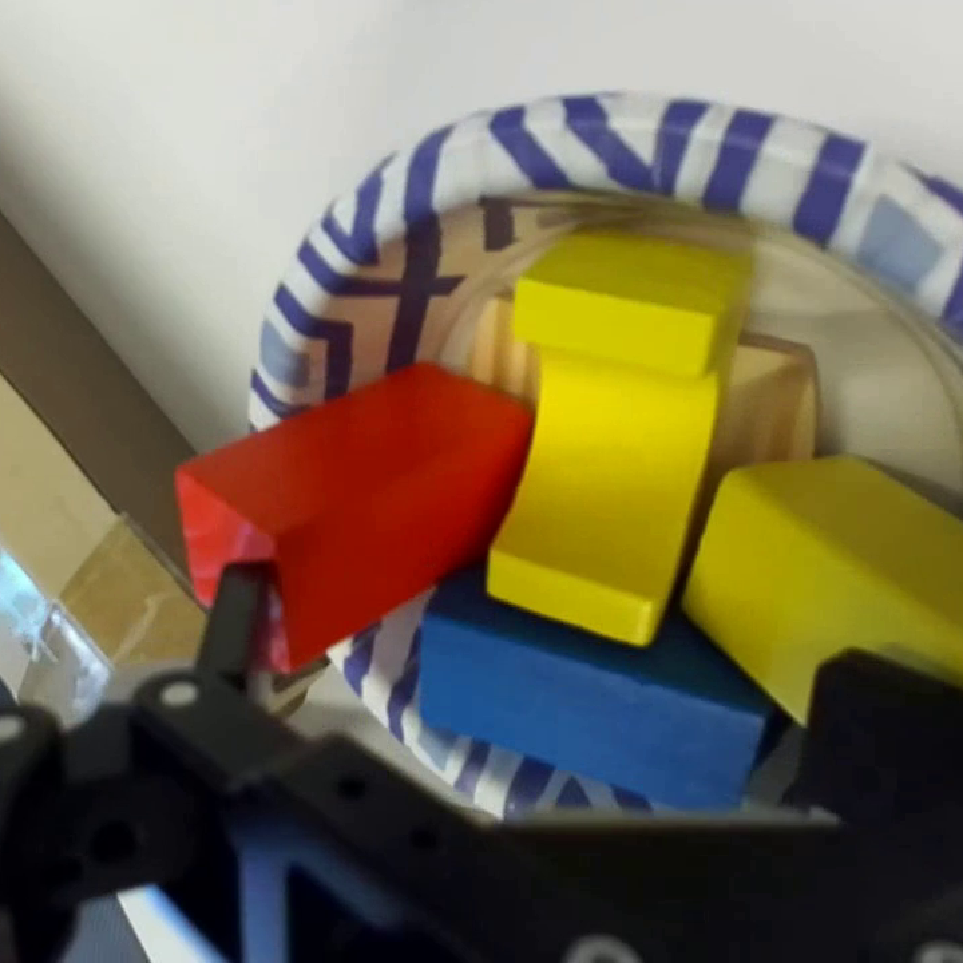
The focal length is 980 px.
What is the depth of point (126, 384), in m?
0.290
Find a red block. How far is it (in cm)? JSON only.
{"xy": [357, 496], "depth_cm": 16.3}
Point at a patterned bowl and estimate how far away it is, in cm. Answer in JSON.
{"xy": [692, 154], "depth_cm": 12.0}
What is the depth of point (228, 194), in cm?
24.3
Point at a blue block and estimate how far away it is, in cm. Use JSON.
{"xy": [578, 710], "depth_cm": 17.3}
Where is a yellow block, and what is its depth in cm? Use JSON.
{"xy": [892, 577], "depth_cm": 13.7}
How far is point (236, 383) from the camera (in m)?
0.271
